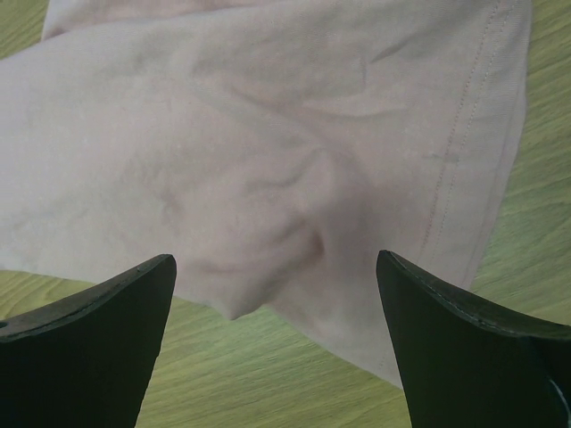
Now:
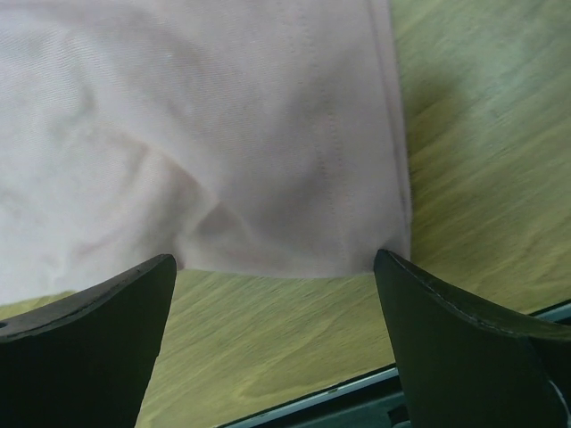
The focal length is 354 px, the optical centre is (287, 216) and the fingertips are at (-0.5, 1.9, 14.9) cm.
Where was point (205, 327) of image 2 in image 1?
[252, 395]
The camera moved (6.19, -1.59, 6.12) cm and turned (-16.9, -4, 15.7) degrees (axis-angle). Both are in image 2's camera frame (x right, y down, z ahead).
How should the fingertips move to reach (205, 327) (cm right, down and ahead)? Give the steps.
Match in image 1: (252, 395)
Lens distortion: small
Corrected for the turn = (252, 395) rotated by (16.9, 4, -15.7) degrees = (310, 278)
Shift in x = 310 − 205 = 105 px
Pixels from centre = 310 − 287 = 23 px
Depth = (focal length × move right − pixels from centre × move ahead) ÷ shift = (354 × 6.19 − 23 × 6.12) ÷ 105 = (2191.26 − 140.76) ÷ 105 = 2050.5 ÷ 105 = 19.5 cm
Right of the camera = (x − centre x) × depth ÷ focal length = (205 − 287) × 19.5 ÷ 354 = -4.5 cm
Down from the camera = (y − centre y) × depth ÷ focal length = (327 − 216) × 19.5 ÷ 354 = 6.1 cm
From the fingertips = (right, down, depth) − fingertips = (-4.5, 6.1, 19.5) − (-0.5, 1.9, 14.9) = (-4.0, 4.2, 4.6) cm
Would closing now pinch that exact spot? no
